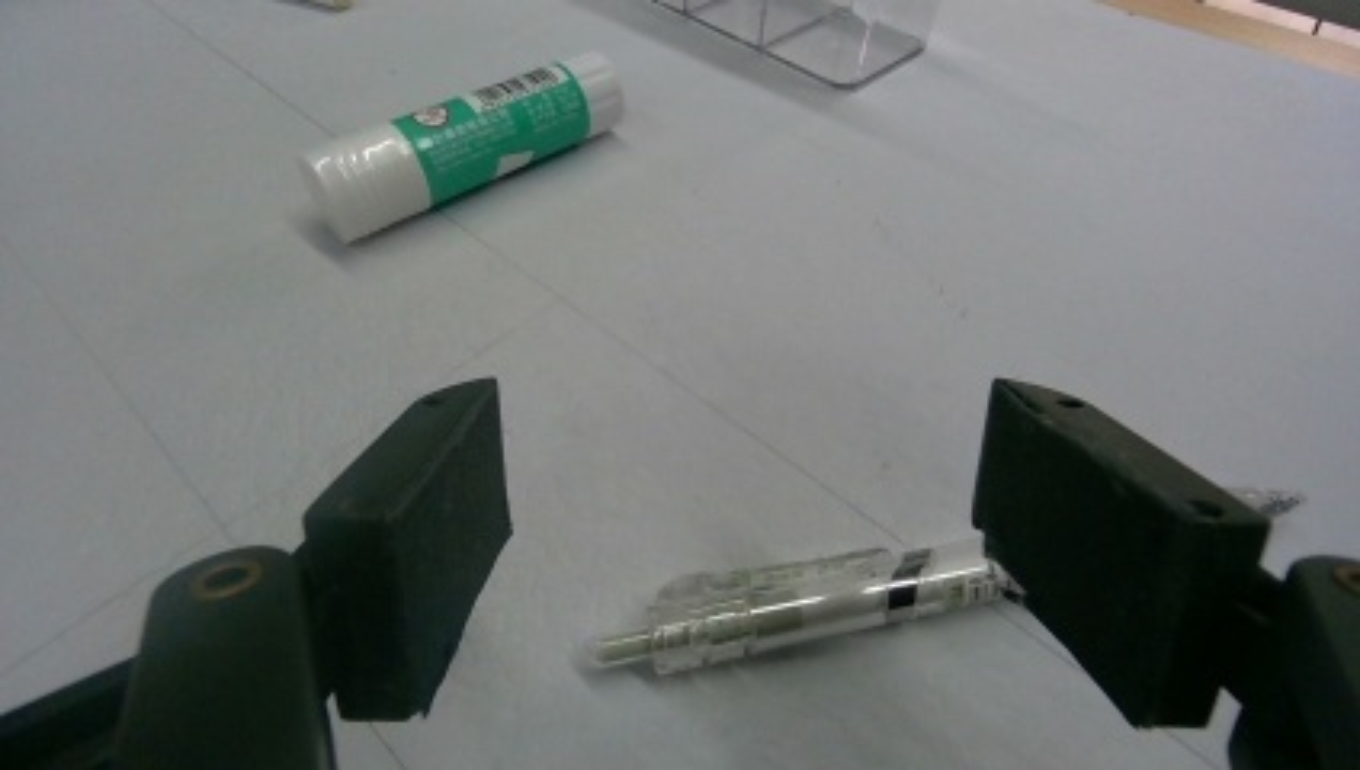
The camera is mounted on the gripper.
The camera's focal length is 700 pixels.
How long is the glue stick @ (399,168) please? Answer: I'd put the glue stick @ (399,168) at 9.6 cm.
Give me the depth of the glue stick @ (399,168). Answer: It's 18.8 cm away.
